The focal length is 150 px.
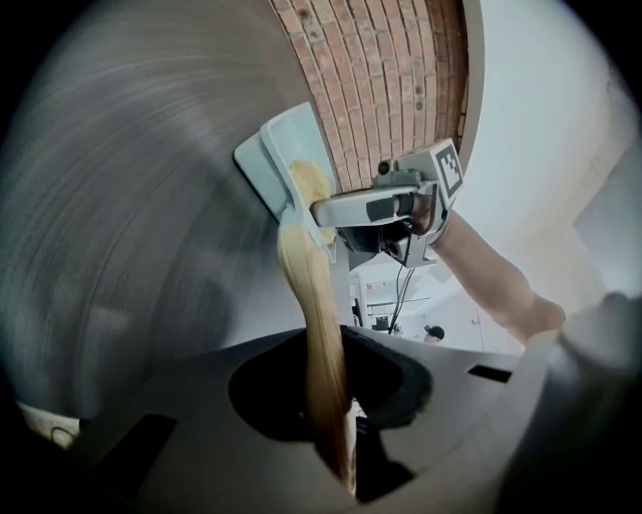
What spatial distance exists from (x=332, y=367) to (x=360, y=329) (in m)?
0.031

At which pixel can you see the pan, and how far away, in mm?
(271, 151), 78 mm

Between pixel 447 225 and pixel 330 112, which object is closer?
pixel 447 225

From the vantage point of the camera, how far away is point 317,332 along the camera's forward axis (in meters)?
0.079

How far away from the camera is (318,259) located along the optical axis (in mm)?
99

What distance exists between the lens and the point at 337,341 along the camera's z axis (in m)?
0.079

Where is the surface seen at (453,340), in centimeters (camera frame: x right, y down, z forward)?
(285.5, 190.0, 243.9)

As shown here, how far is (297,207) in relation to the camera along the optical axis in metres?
0.113

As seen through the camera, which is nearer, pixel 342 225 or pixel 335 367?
pixel 335 367

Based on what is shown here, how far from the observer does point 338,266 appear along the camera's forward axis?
0.418 metres

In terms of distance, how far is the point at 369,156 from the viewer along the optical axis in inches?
26.10

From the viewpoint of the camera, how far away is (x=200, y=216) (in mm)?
63

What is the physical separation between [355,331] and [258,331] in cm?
6.5

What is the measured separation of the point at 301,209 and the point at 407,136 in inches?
31.45

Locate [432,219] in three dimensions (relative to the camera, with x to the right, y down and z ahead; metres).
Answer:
(0.111, -0.036, 0.133)

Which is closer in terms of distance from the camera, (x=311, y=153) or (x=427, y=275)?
(x=311, y=153)

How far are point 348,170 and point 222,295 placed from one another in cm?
83.4

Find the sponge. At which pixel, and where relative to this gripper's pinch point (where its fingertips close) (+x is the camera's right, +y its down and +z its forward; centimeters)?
(309, 183), offset (-2.0, -11.4, 1.2)

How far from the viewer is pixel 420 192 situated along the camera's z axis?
133 millimetres
